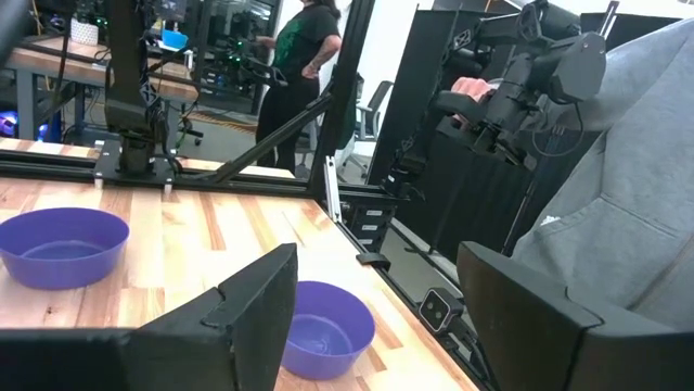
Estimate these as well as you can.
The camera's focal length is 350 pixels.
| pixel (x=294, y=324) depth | 0.431 m. |
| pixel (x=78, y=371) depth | 0.036 m. |
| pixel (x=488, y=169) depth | 2.533 m. |
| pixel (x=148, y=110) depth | 0.580 m. |
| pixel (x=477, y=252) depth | 0.095 m. |
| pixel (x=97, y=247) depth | 0.457 m. |
